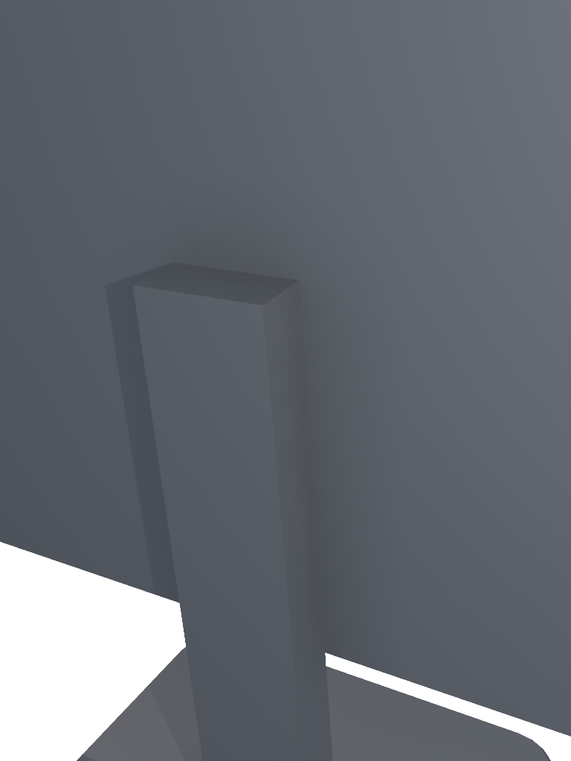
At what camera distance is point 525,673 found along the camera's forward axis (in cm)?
37.8

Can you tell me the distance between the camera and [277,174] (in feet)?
1.122

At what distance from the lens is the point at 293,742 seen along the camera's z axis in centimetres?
42.5

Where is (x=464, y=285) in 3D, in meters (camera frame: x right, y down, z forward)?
(0.058, -0.031, 0.323)

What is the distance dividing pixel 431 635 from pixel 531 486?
0.285ft

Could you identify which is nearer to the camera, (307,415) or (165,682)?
(307,415)

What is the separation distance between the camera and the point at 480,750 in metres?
0.503

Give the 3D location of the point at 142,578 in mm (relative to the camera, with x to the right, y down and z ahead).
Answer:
(-68, 94, 475)

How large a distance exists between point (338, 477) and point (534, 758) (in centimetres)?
21.3

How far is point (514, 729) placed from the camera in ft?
1.729

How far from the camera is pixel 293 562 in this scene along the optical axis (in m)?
0.387

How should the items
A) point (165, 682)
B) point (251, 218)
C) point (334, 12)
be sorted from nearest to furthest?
point (334, 12) < point (251, 218) < point (165, 682)

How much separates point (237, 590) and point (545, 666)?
0.398 ft

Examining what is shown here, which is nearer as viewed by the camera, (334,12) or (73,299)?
(334,12)

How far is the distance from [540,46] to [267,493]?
0.591ft

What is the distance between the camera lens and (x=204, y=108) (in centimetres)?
34.6

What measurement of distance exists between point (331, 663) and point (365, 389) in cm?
27.3

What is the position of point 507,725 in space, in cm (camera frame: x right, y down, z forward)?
(11.7, 18.2, 53.0)

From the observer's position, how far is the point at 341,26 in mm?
308

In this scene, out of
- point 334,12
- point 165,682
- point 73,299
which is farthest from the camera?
point 165,682

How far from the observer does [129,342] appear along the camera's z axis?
413 mm

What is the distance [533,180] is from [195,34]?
0.124 meters

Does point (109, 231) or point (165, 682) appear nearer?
point (109, 231)
